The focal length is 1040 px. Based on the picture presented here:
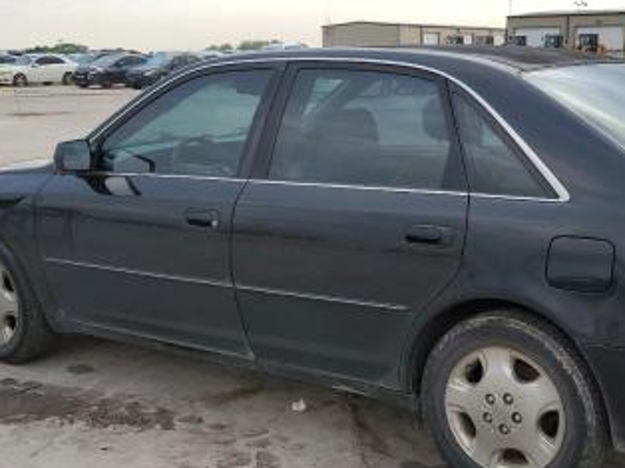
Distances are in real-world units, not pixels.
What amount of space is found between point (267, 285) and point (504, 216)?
1094mm

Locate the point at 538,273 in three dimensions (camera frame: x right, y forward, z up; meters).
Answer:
(0.74, 3.38, -0.13)

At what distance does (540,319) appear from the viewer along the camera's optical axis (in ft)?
11.4

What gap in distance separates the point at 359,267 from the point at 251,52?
1154mm

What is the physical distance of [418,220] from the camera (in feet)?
12.1

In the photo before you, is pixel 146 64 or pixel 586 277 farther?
pixel 146 64

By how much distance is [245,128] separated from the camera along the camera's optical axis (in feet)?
14.4

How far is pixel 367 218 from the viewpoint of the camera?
382 cm

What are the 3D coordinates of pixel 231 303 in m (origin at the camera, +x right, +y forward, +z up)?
(-0.33, 4.30, -0.29)

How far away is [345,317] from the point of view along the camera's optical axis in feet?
12.9

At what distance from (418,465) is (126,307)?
1545 millimetres

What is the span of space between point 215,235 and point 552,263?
4.95 ft

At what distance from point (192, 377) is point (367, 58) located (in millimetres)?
1924

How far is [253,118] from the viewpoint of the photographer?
14.3 ft

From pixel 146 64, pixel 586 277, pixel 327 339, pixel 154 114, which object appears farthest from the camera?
pixel 146 64

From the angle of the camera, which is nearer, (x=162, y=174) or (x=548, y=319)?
(x=548, y=319)

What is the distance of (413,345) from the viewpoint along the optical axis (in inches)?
148

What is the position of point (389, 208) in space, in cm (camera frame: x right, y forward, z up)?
(28, 378, 9)

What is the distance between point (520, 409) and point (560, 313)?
40 cm

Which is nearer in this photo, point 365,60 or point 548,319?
point 548,319

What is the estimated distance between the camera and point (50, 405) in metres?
4.83

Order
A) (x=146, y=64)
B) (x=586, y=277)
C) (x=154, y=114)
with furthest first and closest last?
(x=146, y=64) > (x=154, y=114) > (x=586, y=277)

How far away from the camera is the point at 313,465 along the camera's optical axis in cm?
408
